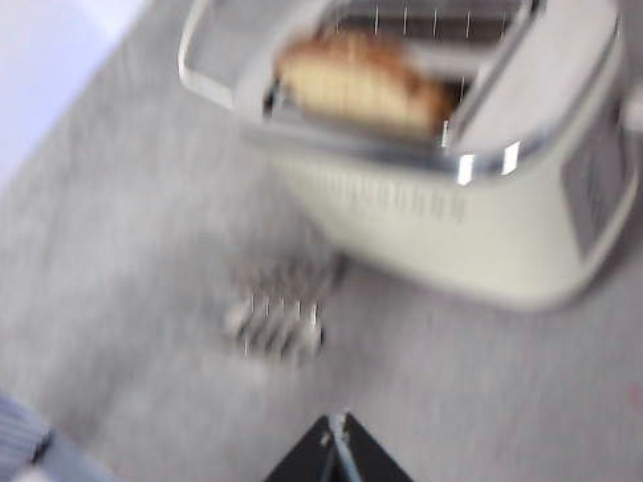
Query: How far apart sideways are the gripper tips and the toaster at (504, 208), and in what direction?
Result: Close to 9 centimeters right.
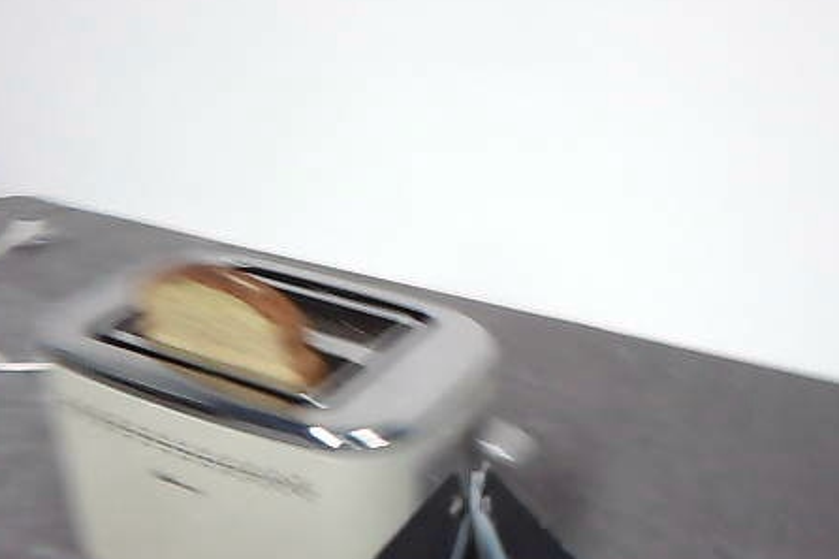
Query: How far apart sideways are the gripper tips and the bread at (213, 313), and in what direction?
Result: Close to 13 centimeters left.
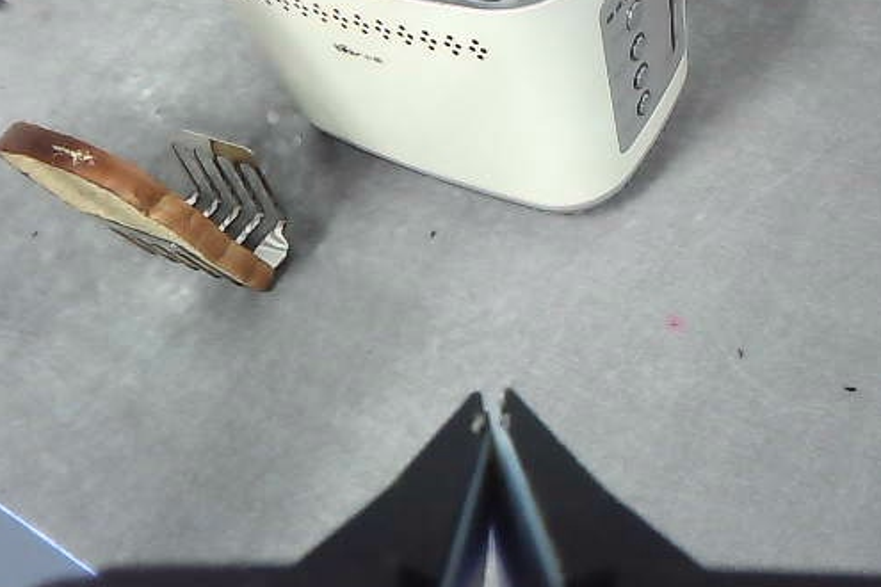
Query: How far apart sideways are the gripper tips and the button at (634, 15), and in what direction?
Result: Close to 7 centimeters right.
